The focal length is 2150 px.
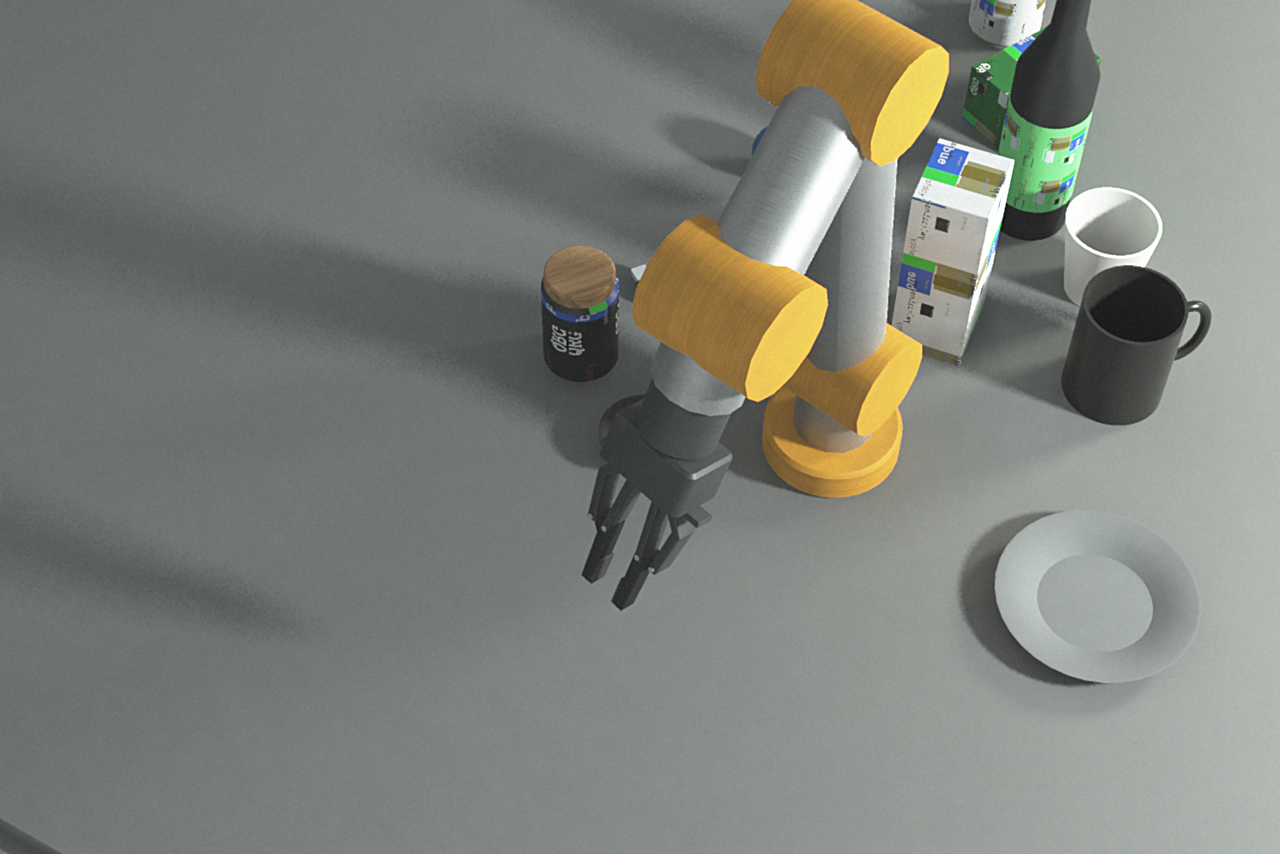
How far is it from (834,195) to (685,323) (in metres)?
0.138

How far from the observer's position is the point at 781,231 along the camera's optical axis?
1.469 metres

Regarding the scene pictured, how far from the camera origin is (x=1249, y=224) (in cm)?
208.1

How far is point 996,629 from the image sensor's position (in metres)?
1.800

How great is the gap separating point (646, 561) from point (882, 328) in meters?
0.295

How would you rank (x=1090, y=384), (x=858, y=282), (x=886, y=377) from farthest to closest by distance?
1. (x=1090, y=384)
2. (x=886, y=377)
3. (x=858, y=282)

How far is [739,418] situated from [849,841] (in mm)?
423

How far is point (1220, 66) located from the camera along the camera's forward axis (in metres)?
2.214

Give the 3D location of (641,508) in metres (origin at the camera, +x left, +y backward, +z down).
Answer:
(-0.001, -1.871, 0.071)

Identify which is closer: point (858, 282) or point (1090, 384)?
point (858, 282)

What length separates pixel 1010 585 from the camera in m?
1.810

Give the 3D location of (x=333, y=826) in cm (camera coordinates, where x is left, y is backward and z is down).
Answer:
(24.0, -168.5, 31.3)

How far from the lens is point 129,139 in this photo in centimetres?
213.5

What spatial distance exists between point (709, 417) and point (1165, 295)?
0.570 m

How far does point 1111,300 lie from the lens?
1.927 metres

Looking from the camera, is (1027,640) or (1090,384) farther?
(1090,384)

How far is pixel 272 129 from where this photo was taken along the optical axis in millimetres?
2146

